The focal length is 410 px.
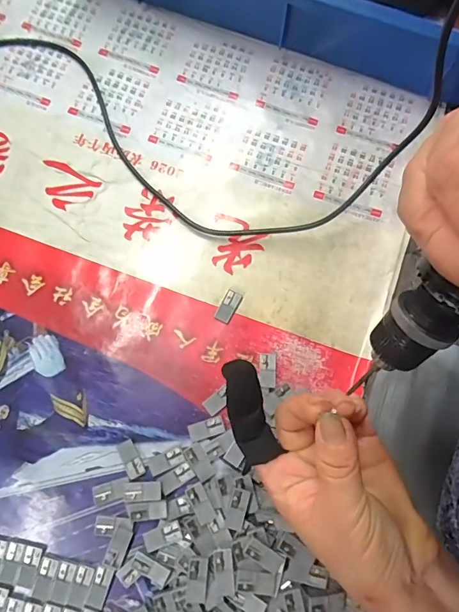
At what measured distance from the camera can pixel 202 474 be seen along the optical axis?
0.317m

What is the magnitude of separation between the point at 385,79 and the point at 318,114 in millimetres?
73

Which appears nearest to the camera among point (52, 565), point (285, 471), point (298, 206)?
point (285, 471)

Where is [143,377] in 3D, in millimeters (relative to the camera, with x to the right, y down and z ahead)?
(-70, 59, 338)

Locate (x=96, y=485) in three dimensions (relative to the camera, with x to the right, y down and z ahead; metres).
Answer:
(-0.102, 0.138, 0.317)

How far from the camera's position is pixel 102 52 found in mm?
409

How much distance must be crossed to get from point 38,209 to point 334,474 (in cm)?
32.5

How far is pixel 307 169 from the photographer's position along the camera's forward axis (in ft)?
1.252

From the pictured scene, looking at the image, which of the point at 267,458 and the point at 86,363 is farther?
the point at 86,363

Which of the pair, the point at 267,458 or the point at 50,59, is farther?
the point at 50,59

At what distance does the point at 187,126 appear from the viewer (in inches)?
15.46

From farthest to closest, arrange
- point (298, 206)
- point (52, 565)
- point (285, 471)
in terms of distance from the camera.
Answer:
point (298, 206)
point (52, 565)
point (285, 471)

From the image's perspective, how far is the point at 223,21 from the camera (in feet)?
1.323

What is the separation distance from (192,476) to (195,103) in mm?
338

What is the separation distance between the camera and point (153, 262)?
360 millimetres

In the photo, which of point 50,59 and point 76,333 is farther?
point 50,59

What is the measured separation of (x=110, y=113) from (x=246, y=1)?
0.157 m

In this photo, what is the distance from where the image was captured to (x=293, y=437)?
9.69 inches

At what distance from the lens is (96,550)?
0.308 metres

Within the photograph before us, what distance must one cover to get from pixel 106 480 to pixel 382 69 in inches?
17.04

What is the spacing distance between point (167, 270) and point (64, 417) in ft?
0.478

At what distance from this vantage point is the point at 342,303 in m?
0.351

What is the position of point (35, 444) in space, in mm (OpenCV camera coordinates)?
(-153, 110, 325)
